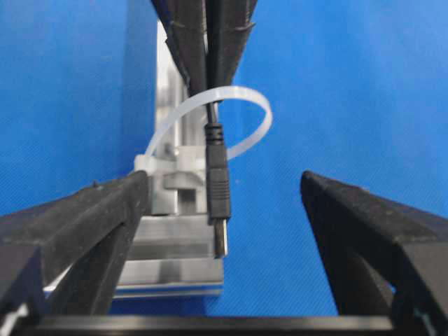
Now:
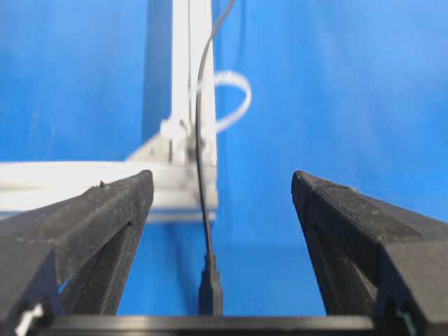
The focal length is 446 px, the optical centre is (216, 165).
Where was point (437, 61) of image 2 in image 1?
out of view
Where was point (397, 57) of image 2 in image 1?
out of view
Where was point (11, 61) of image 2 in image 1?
out of view
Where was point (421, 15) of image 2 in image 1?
out of view
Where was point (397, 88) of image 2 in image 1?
out of view
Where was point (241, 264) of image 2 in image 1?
out of view
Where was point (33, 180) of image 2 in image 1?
out of view
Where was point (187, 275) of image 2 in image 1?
out of view
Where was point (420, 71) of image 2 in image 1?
out of view
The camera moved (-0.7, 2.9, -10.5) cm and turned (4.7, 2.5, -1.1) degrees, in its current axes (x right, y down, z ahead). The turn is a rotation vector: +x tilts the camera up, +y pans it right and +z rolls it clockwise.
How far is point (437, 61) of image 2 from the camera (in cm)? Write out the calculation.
Same point in image 1: out of view, so can't triangulate
Depth ~ 40.1 cm
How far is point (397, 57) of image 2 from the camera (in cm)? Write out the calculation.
Same point in image 1: out of view, so can't triangulate
Depth ~ 39.9 cm
